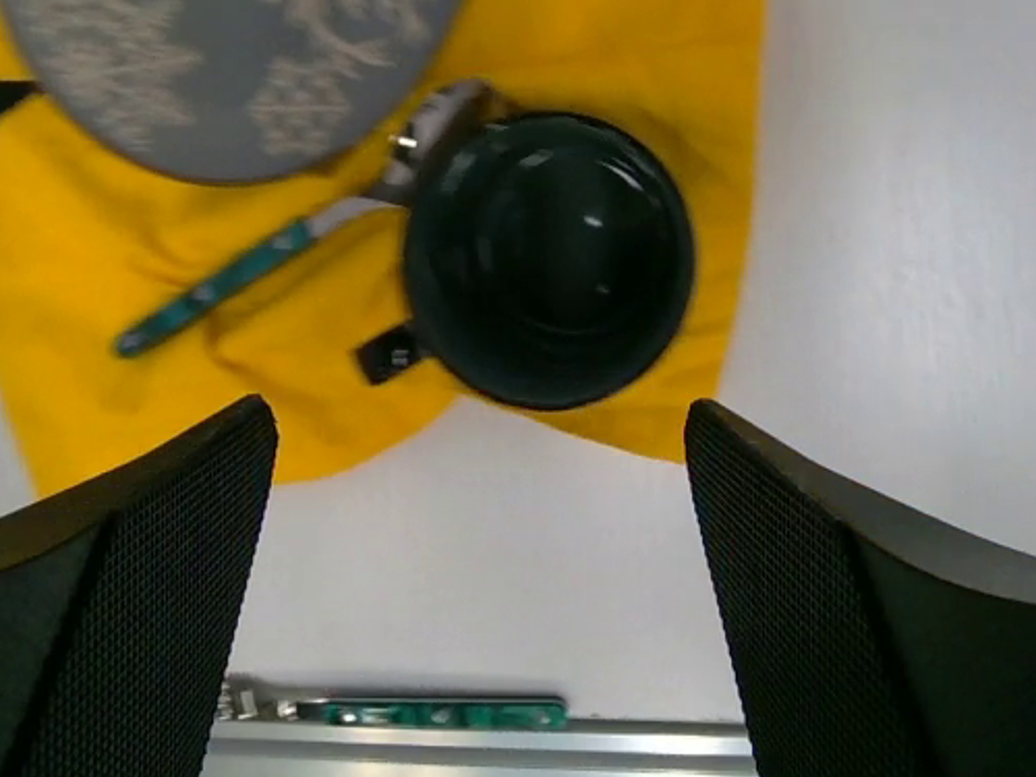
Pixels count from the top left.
Euclidean the spoon near (x=280, y=251)–the dark mug near (x=545, y=255) (centimeters) ... 12
estimated width of the dark mug near (x=545, y=255) (centimeters) ... 9
the dark mug near (x=545, y=255) depth (centimeters) ... 29
